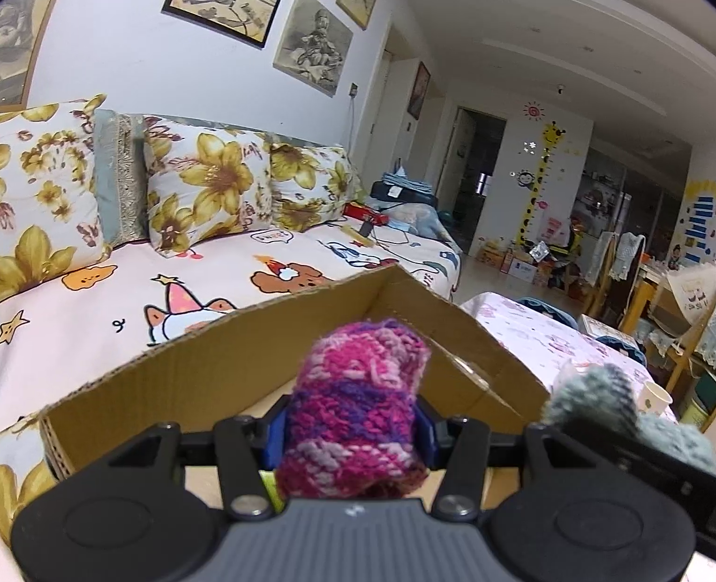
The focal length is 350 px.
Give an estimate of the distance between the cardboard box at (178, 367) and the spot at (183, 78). Around 1091 millimetres, point to point.
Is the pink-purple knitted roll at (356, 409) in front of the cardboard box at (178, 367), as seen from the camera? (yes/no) yes
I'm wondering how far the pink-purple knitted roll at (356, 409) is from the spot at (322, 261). Estimated: 916 millimetres.
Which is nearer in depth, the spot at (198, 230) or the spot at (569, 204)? Looks like the spot at (198, 230).
